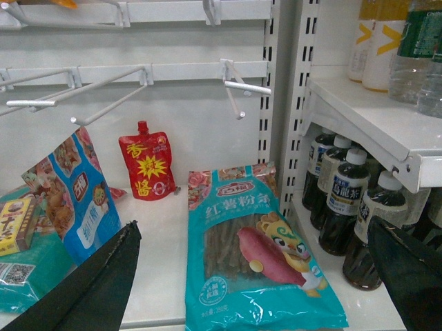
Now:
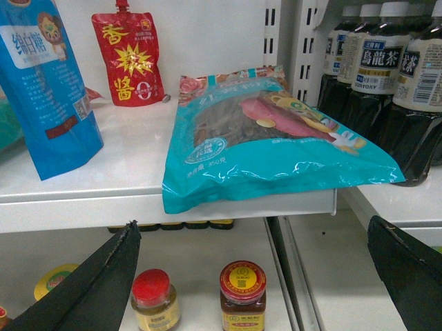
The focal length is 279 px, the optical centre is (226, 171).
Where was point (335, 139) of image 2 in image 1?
[305, 281]
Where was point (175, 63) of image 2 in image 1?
[184, 161]
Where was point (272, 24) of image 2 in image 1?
[265, 129]
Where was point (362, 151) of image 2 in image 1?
[323, 294]
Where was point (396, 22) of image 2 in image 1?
[357, 167]
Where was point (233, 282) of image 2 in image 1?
out of view
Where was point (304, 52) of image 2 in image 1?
[292, 150]
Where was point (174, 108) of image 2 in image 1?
[185, 205]
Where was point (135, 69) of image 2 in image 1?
[152, 173]
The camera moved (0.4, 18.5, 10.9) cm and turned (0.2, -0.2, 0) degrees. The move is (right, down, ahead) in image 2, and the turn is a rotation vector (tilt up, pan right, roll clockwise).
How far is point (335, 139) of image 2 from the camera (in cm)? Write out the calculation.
Same point in image 1: (305, 281)
Lens distortion: small
Corrected for the turn = (305, 281) rotated by (-0.2, 0.2, 0) degrees = (306, 282)
Parallax in y = 282 - 139 = 143 px
Pixels from centre = 282 - 171 = 111 px
Depth = (focal length * move down - pixels from centre * move ahead) / parallax = (279 * 18.5 - 111 * 10.9) / 143 = (5161.5 - 1209.9) / 143 = 3951.6 / 143 = 27.6 cm
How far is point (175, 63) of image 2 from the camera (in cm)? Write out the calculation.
Same point in image 1: (184, 161)
Lens distortion: small
Corrected for the turn = (184, 161) rotated by (-0.2, 0.2, 0) degrees = (185, 162)
Parallax in y = 162 - 63 = 99 px
Pixels from centre = 162 - 171 = -9 px
Depth = (focal length * move down - pixels from centre * move ahead) / parallax = (279 * 18.5 - (-9) * 10.9) / 99 = (5161.5 - (-98.1)) / 99 = 5259.6 / 99 = 53.1 cm
